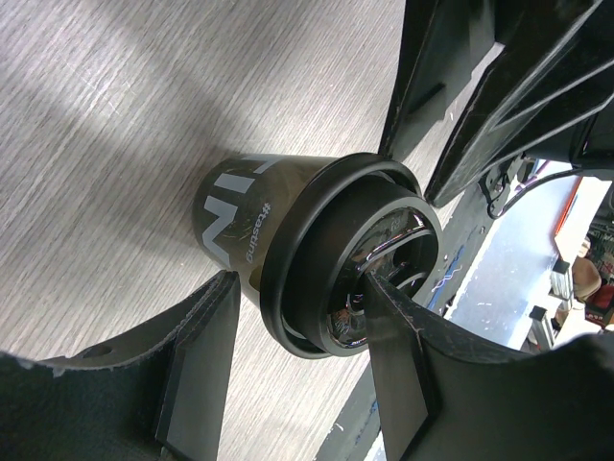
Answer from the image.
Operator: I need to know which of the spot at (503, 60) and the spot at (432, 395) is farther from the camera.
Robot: The spot at (503, 60).
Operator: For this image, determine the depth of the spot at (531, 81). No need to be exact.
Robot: 12 centimetres.
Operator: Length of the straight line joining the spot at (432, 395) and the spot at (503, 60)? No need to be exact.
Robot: 10 centimetres.
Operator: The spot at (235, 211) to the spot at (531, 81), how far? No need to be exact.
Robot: 12 centimetres.
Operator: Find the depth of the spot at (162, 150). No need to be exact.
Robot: 19 centimetres.
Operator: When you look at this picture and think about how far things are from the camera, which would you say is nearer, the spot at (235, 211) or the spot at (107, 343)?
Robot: The spot at (107, 343).
